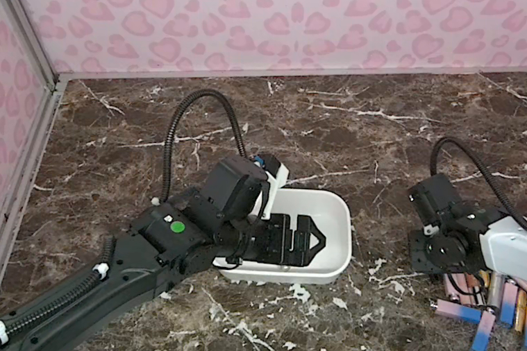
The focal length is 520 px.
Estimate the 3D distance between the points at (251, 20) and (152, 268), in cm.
74.9
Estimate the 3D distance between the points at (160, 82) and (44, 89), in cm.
29.5
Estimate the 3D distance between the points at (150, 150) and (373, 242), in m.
0.496
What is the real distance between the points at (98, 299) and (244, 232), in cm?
21.2
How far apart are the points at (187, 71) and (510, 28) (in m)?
0.765
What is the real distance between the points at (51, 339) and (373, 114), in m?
0.857
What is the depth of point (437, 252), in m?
0.765
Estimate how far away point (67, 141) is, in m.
1.123
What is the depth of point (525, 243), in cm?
59.3
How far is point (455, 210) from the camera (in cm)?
72.9
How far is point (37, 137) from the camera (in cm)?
117.3
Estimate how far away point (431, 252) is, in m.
0.788
